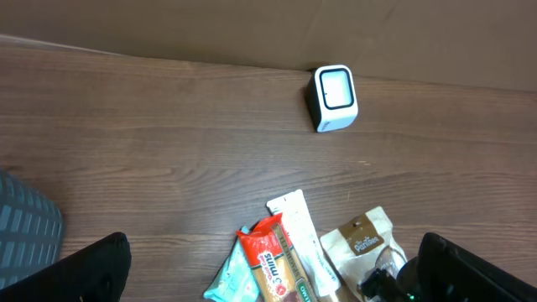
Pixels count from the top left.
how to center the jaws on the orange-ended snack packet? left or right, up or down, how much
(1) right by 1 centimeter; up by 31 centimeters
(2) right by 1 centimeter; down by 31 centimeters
(2)
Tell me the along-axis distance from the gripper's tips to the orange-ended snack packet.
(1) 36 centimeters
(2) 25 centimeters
(2)
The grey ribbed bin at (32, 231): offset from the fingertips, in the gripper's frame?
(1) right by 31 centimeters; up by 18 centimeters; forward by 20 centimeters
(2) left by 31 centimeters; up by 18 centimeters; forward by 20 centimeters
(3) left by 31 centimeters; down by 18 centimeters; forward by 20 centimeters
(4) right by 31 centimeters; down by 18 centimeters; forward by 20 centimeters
(3)
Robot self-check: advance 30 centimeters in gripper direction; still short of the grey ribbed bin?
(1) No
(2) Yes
(1)
